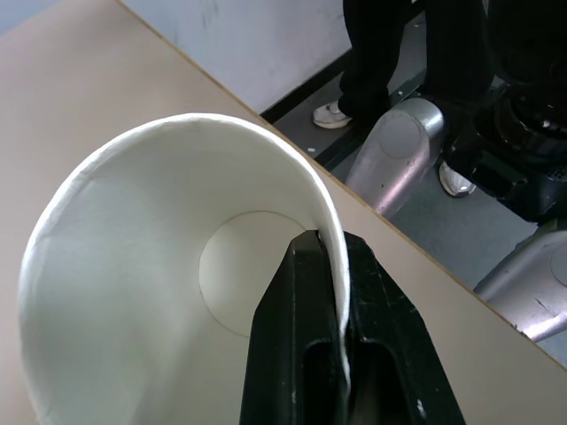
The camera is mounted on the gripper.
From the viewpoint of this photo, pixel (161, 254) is 11 cm away.
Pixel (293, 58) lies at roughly 100 cm from the camera.
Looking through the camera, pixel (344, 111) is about 106 cm away.
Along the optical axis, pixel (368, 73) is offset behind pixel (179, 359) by 86 cm.
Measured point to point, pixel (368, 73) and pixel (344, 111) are 13 cm apart.
